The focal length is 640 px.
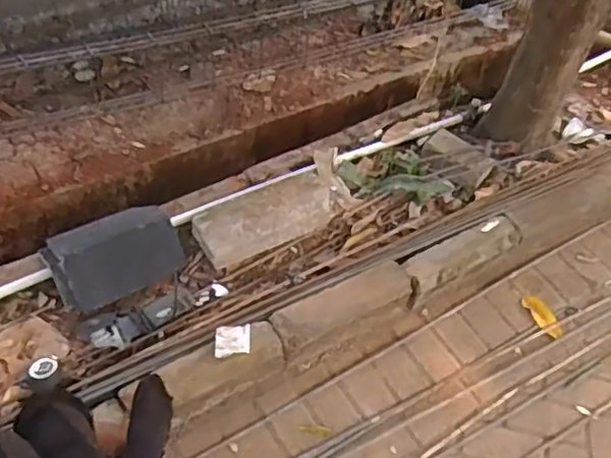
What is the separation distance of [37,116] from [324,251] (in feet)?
3.549

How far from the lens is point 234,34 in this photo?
2.415 m

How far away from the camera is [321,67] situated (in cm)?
251.0

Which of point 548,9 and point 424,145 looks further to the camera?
point 424,145

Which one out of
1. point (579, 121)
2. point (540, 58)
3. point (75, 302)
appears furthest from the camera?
point (579, 121)

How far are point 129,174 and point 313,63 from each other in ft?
2.756

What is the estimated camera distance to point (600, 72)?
8.065 ft

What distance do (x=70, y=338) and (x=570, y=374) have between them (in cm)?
129.2

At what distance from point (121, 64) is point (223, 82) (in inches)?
14.95

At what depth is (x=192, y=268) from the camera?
1711mm

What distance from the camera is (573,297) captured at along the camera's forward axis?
184.3cm

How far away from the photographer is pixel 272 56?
96.80 inches

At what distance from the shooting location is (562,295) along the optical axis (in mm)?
1842

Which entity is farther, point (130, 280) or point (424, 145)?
point (424, 145)

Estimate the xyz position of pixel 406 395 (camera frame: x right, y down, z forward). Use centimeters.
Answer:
(25.6, 42.0, 161.4)

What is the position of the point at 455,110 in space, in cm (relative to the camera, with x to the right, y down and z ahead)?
(49.9, -39.4, 212.3)

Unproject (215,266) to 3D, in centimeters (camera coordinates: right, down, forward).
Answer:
(-24.3, 10.0, 172.1)

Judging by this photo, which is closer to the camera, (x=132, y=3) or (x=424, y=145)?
(x=424, y=145)

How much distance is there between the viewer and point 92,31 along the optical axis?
233.3 centimetres

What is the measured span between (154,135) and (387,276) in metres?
1.093

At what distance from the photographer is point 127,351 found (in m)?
1.563

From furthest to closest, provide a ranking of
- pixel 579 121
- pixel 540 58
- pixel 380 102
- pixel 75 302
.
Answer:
pixel 380 102
pixel 579 121
pixel 540 58
pixel 75 302

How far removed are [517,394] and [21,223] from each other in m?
1.601
